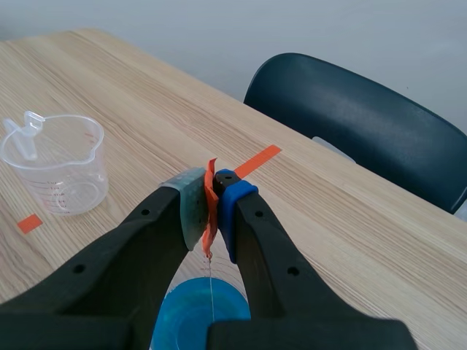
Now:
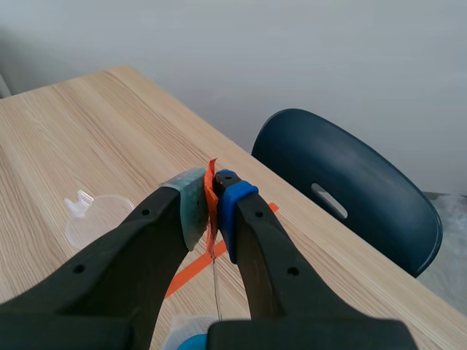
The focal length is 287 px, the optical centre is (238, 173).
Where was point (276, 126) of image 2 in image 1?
[270, 74]
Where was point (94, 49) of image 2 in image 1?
[60, 22]
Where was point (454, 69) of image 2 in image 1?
[441, 40]
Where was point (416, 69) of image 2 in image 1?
[404, 40]
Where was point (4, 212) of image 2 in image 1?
out of view
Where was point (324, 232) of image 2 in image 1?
[339, 173]
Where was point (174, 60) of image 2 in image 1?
[151, 33]
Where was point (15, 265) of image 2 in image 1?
out of view
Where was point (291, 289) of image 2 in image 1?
on the gripper
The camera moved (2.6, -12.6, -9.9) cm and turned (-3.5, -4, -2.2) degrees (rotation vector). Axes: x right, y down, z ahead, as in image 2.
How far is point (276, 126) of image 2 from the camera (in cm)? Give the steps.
Match in image 1: (270, 74)
Lens distortion: small
Corrected for the turn = (270, 74) rotated by (3.5, 4, 2.2) degrees = (296, 54)
Disparity in y = 54 - 126 = -72 px
Pixels from centre = 54 - 173 = -119 px
Depth = (focal length * move down - pixels from centre * move ahead) / disparity = (287 * (-12.6) - (-119) * (-9.9)) / (-72) = (-3616.2 - 1178.1) / (-72) = -4794.3 / (-72) = 66.6 cm
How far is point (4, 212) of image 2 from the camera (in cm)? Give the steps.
Match in image 1: out of view, so can't triangulate
Depth ≈ 48.9 cm
